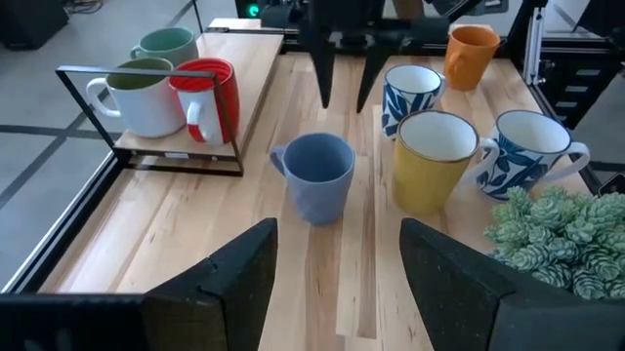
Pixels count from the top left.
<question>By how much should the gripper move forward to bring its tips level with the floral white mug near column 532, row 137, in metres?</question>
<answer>0.314 m.</answer>
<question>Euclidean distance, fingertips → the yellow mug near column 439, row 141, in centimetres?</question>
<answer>34.2 cm.</answer>
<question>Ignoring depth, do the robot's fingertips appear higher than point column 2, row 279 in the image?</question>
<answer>Yep.</answer>
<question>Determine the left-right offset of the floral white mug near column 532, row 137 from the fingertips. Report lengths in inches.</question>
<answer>Right: 11.0 in.</answer>
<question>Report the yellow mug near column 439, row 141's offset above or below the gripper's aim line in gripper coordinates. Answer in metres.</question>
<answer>Down: 0.040 m.</answer>
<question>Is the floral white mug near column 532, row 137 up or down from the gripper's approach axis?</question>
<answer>Down.</answer>
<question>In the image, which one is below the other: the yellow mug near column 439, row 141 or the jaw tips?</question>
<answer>The jaw tips.</answer>
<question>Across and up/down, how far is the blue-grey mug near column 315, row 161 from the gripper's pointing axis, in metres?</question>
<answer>Left: 0.010 m, down: 0.073 m.</answer>
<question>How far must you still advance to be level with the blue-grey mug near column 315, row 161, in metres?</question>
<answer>0.323 m.</answer>
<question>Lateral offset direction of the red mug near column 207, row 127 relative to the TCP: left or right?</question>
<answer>Left.</answer>
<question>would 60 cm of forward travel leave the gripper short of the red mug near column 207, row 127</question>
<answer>Nope.</answer>
